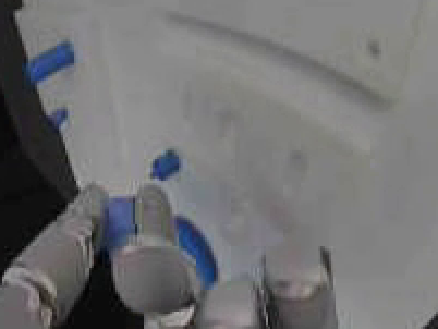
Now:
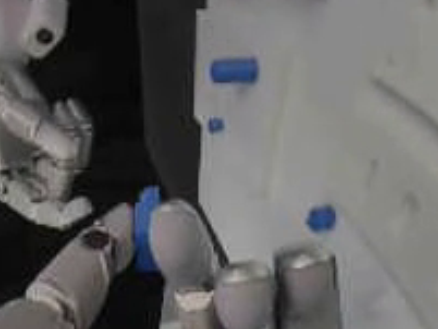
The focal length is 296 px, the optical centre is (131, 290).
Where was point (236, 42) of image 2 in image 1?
[53, 29]
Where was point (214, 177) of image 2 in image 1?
[79, 162]
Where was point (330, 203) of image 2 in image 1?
[170, 148]
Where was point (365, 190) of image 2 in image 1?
[189, 123]
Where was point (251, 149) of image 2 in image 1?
[93, 125]
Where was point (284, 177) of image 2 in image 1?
[128, 139]
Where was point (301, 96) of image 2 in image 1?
[116, 57]
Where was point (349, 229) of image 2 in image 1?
[193, 165]
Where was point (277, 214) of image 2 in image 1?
[135, 175]
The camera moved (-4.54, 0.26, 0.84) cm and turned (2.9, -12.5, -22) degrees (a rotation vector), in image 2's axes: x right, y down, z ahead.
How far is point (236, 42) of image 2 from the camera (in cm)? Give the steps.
Same point in image 1: (53, 29)
Lens distortion: too large to triangulate
Estimated depth ≈ 21.5 cm
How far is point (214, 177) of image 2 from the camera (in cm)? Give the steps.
Same point in image 1: (79, 162)
Lens distortion: too large to triangulate
Estimated depth ≈ 36.6 cm
